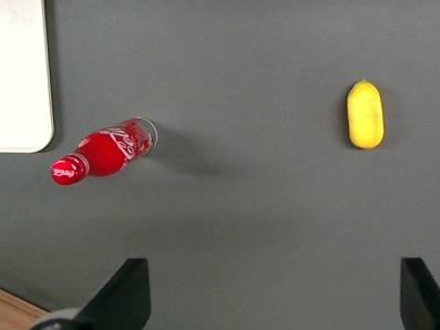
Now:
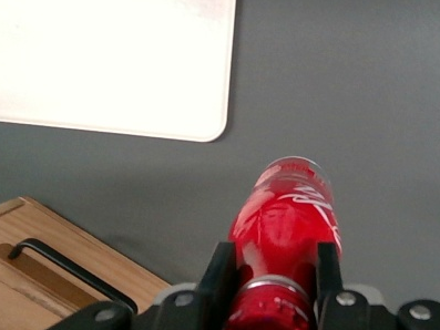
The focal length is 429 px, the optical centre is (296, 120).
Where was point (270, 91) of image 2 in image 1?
[96, 94]
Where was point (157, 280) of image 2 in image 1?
[9, 298]
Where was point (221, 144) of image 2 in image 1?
[54, 154]
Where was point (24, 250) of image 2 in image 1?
out of view
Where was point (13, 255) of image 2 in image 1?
out of view
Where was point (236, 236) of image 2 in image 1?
moved
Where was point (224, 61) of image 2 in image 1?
[43, 67]
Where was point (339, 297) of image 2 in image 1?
on the gripper
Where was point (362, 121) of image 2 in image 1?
[194, 115]
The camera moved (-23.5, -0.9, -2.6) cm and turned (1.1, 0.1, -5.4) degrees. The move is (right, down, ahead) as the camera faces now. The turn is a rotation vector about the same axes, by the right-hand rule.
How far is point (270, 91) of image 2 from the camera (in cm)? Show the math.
Same point in image 1: (96, 94)
Lens distortion: small
With the camera's turn undone = (96, 94) rotated by (-1.1, -0.1, 5.4) degrees = (98, 84)
Parallax in x = 98 - 270 = -172 px
Pixels from centre = 98 - 296 = -198 px
Depth = (focal length * move right - pixels from centre * move ahead) / parallax = (429 * (-23.5) - (-198) * (-2.6)) / (-172) = (-10081.5 - 514.8) / (-172) = -10596.3 / (-172) = 61.6 cm
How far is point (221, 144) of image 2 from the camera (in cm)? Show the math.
Same point in image 1: (54, 154)
Lens distortion: small
With the camera's turn undone = (54, 154) rotated by (-1.1, -0.1, 5.4) degrees = (50, 139)
Parallax in x = 50 - 221 = -171 px
Pixels from centre = 50 - 296 = -246 px
Depth = (focal length * move right - pixels from centre * move ahead) / parallax = (429 * (-23.5) - (-246) * (-2.6)) / (-171) = (-10081.5 - 639.6) / (-171) = -10721.1 / (-171) = 62.7 cm
